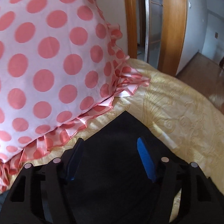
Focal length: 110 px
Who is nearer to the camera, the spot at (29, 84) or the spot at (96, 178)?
the spot at (29, 84)
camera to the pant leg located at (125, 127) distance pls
6.7 in
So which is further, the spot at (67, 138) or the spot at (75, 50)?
the spot at (67, 138)
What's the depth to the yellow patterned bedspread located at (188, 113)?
6.9 in
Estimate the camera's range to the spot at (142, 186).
4.5 in
